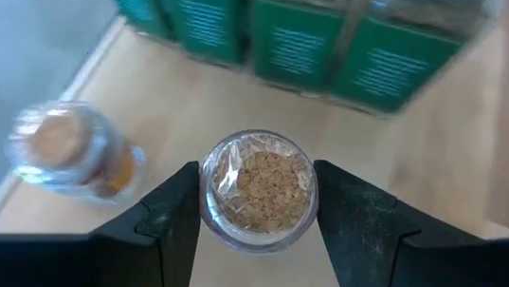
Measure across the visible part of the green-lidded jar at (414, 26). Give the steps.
Real size ≈ 3.7 cm
Edges: (370, 5), (461, 48)
Size in the image = √((461 - 370)² + (48 - 5)²) = 101 px
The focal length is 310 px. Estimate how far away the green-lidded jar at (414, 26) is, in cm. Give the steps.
Depth = focal length × real size / size in the image = 310 × 3.7 / 101 = 11.4 cm
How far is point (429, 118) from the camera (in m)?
0.219
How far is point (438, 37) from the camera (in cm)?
11.1
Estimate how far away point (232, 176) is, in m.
0.087
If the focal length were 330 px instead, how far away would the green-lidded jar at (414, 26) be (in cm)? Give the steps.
Depth = focal length × real size / size in the image = 330 × 3.7 / 101 = 12.1 cm
